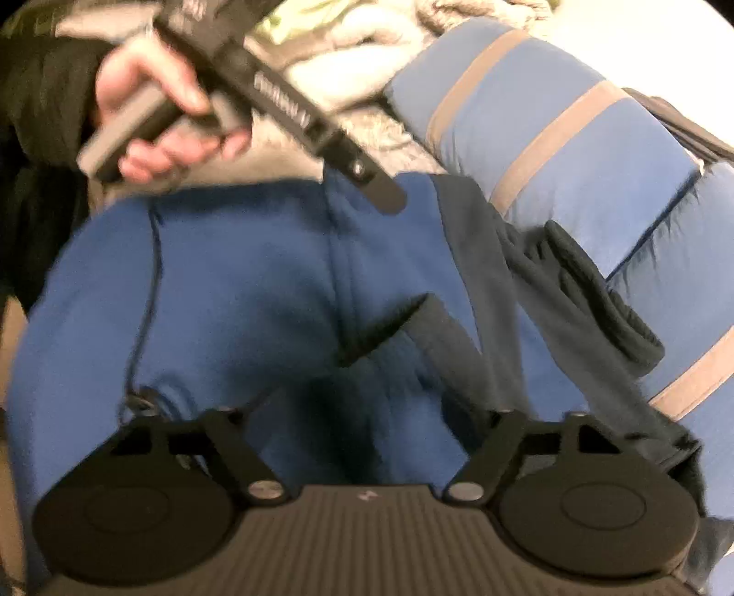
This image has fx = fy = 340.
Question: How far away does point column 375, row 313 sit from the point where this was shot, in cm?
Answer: about 27.7 cm

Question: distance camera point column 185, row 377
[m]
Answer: about 0.213 m

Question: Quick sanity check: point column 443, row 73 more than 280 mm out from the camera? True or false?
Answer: true

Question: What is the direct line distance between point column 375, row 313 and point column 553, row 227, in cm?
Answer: about 30.1 cm

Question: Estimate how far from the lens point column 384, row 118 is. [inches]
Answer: about 26.4 in

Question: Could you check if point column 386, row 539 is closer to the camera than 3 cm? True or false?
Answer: false

